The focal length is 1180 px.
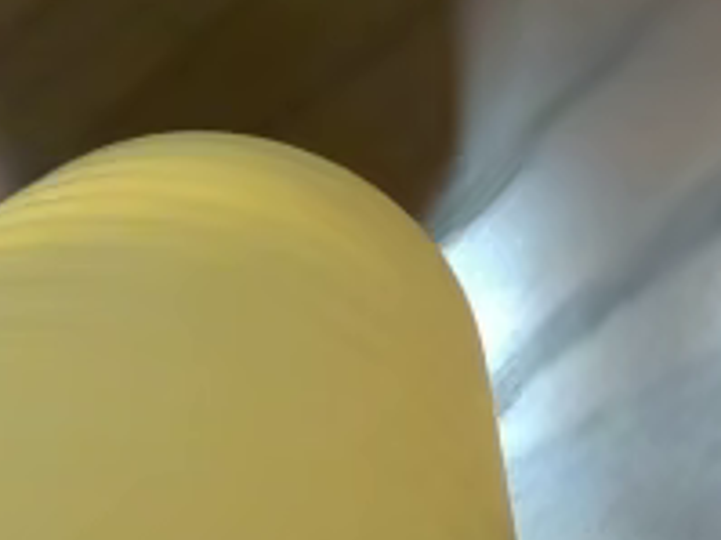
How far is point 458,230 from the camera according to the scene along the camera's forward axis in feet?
0.490

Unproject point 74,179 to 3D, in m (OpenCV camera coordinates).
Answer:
(-0.029, -0.009, 0.125)

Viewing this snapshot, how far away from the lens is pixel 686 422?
16.5cm

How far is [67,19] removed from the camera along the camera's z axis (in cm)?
13.7

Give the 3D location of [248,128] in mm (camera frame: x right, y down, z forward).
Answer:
(-13, -17, 143)

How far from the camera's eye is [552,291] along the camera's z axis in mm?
154

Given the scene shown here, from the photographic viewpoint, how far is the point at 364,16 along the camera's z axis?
13.5cm

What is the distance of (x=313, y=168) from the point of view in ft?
0.458

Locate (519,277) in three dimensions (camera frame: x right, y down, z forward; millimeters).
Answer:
(21, 1, 153)

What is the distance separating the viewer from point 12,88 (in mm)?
142

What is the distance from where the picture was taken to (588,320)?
0.513 feet

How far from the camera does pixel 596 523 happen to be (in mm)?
176
